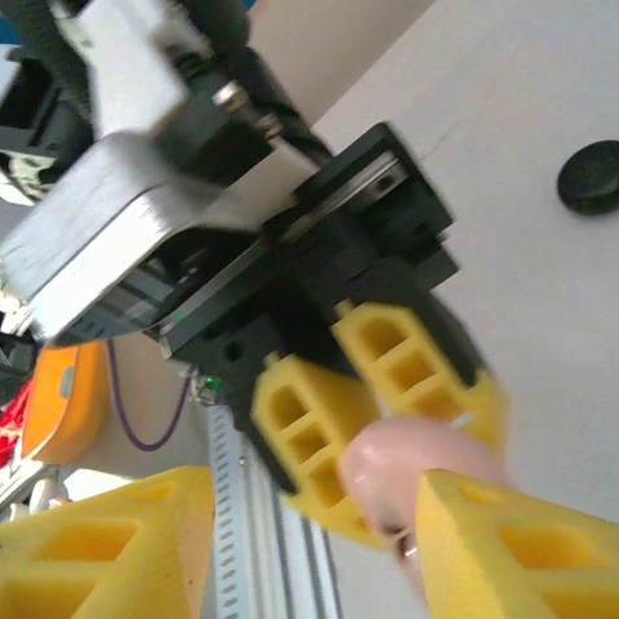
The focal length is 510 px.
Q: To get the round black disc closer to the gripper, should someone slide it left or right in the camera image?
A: left
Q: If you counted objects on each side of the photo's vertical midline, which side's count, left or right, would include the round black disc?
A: right
